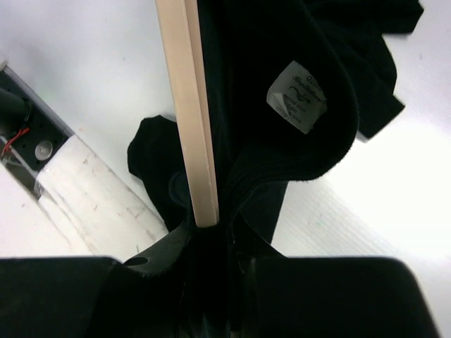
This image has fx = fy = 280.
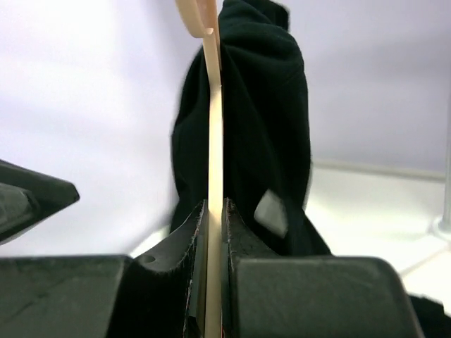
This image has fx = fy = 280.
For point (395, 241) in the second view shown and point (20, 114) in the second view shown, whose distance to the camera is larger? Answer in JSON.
{"estimate": "point (20, 114) in the second view shown"}

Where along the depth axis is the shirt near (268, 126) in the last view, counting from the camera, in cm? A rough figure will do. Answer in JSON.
{"estimate_cm": 17}

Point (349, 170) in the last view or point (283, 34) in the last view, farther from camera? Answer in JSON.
{"estimate": "point (349, 170) in the last view"}

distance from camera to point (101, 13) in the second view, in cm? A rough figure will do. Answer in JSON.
{"estimate_cm": 65}

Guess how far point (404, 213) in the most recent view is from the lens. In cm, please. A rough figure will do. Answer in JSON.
{"estimate_cm": 53}

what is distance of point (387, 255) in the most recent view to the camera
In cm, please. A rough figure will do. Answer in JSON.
{"estimate_cm": 47}

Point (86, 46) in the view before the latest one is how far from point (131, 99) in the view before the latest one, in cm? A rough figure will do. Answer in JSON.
{"estimate_cm": 13}

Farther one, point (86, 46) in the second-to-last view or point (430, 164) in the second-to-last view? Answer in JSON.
{"estimate": "point (86, 46) in the second-to-last view"}

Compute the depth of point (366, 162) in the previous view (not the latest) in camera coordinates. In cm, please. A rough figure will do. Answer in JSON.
{"estimate_cm": 31}

